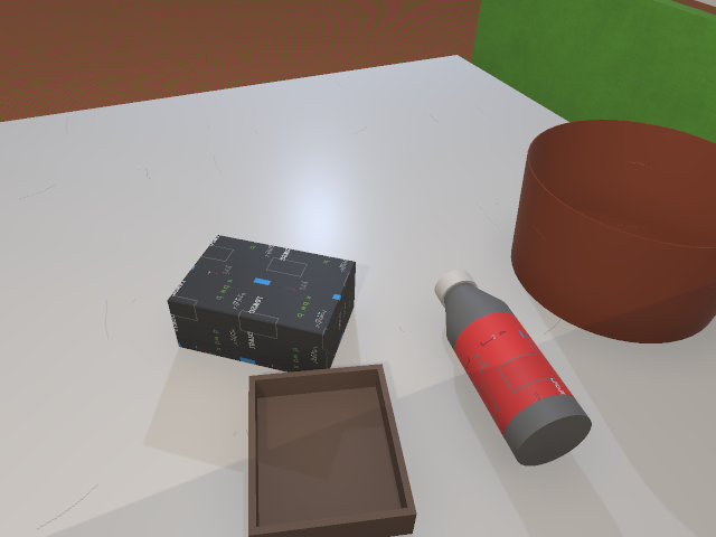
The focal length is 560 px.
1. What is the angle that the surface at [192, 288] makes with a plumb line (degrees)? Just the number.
90
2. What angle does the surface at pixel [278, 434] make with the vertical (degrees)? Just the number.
90
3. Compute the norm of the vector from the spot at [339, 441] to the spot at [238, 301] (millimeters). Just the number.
114
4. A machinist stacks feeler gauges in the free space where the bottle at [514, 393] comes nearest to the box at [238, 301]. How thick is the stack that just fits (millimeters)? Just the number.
62
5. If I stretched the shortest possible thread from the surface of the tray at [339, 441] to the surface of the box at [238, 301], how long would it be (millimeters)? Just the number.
7
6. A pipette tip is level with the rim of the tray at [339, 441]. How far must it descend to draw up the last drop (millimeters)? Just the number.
19
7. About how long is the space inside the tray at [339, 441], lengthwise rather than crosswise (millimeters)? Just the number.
95
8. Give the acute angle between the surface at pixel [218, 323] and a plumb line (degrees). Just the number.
0
